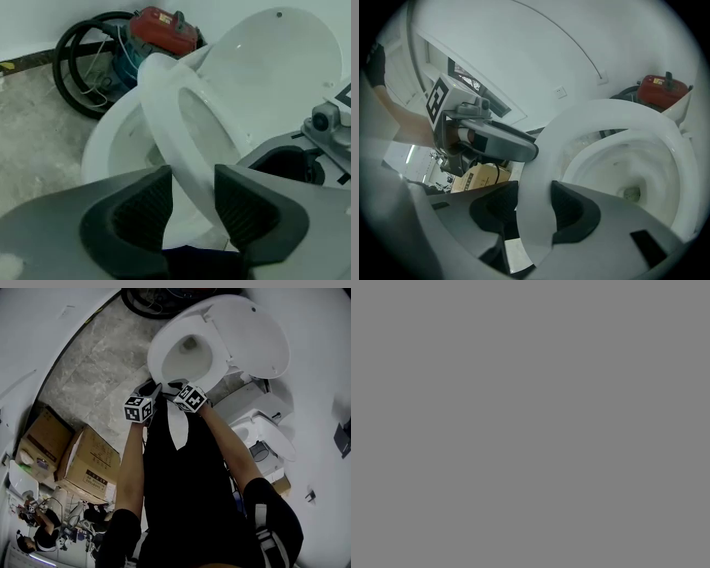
Please verify whether the lens is less than 0.2 meters from point x=314, y=155.
Answer: yes
From where this photo was taken, how far away is point x=295, y=109? A rough figure will do.
Answer: 0.37 meters
In terms of distance to the camera, which is greater: point x=240, y=72 or point x=52, y=90?
Answer: point x=52, y=90
I want to know how far point x=153, y=7 is from the camera. A rough figure will do.
Answer: 0.48 meters
Say the depth of point x=309, y=23. A rough figure will do.
Answer: 0.24 meters
Please give distance of point x=52, y=90 from point x=314, y=155. A rough figure will do.
Answer: 0.84 meters
Can you estimate how far point x=240, y=72 is from point x=309, y=23? A rough figure will do.
Answer: 0.25 meters
